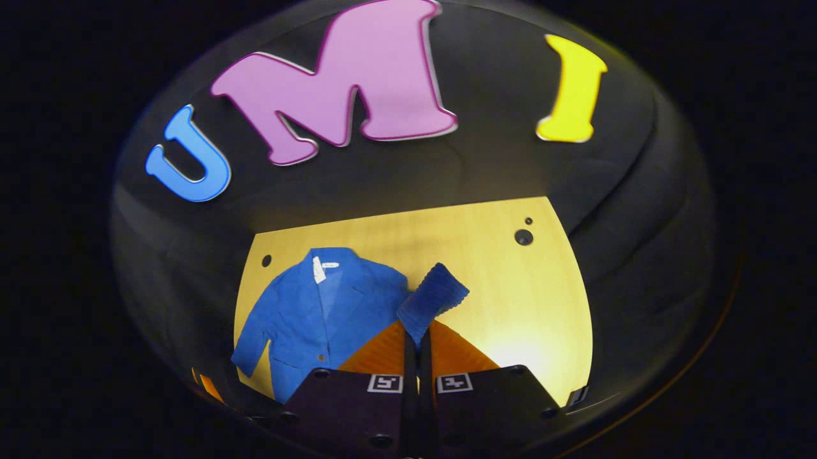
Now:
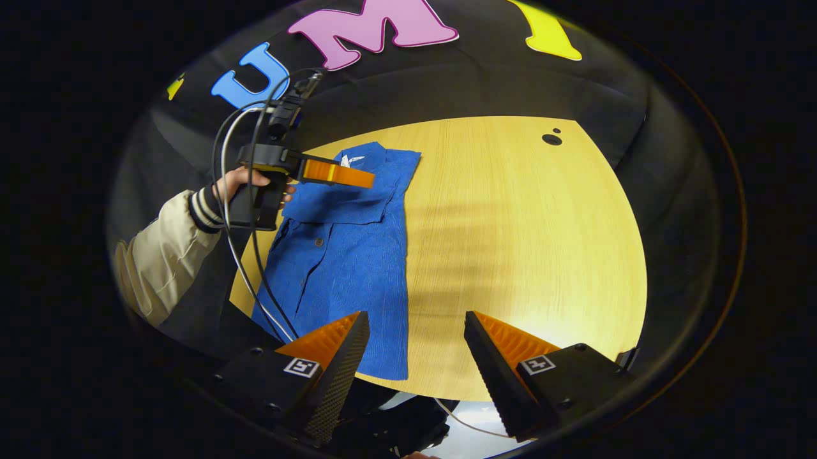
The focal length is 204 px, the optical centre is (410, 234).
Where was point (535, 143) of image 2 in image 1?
[508, 246]
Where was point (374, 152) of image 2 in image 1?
[349, 260]
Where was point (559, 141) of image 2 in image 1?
[530, 239]
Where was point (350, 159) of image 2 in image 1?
[322, 264]
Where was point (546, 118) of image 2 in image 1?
[518, 201]
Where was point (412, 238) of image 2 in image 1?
hidden
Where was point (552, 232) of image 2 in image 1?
[519, 344]
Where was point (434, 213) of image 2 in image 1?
hidden
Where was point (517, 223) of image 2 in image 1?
[492, 342]
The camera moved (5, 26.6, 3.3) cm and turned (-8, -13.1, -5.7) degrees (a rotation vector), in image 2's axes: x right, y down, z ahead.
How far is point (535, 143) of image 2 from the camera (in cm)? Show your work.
In image 1: (508, 246)
Lens distortion: too large to triangulate
Depth ≈ 40.1 cm
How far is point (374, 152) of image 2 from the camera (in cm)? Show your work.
In image 1: (349, 260)
Lens distortion: too large to triangulate
Depth ≈ 54.8 cm
